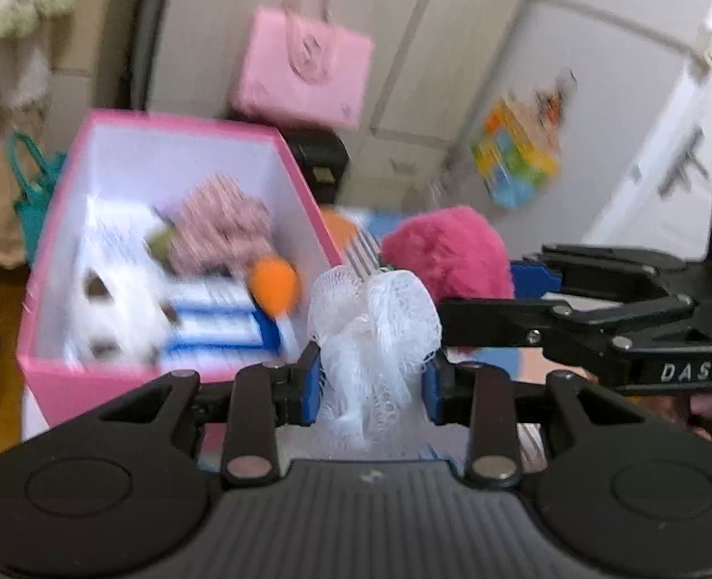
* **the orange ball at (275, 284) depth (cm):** 34.1
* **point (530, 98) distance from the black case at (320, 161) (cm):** 62.3
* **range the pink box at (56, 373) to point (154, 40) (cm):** 96.5
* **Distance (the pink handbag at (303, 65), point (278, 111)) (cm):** 12.9
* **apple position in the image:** not visible
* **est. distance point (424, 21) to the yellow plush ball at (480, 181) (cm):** not in the image
